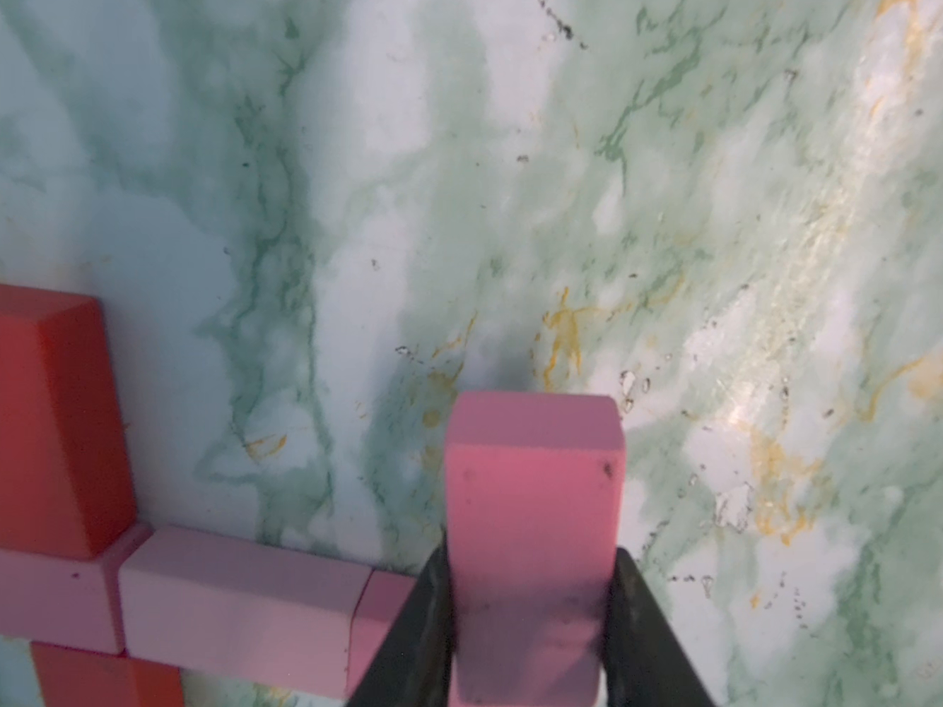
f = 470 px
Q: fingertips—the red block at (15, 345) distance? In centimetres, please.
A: Straight-line range from the fingertips to the red block at (15, 345): 11.8 cm.
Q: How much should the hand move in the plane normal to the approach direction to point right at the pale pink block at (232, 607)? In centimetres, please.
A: Aligning the claw with the pale pink block at (232, 607) in the gripper's own frame takes 7.3 cm to the left and 2.9 cm down.
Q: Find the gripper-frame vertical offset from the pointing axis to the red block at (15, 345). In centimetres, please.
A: In gripper coordinates, the vertical correction needed to align with the red block at (15, 345) is 3.5 cm up.
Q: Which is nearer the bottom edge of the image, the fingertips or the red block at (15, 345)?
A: The fingertips are nearer the bottom of the image than the red block at (15, 345).
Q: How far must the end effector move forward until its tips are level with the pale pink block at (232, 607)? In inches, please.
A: To be level with the pale pink block at (232, 607), the gripper must still advance 0.5 in.
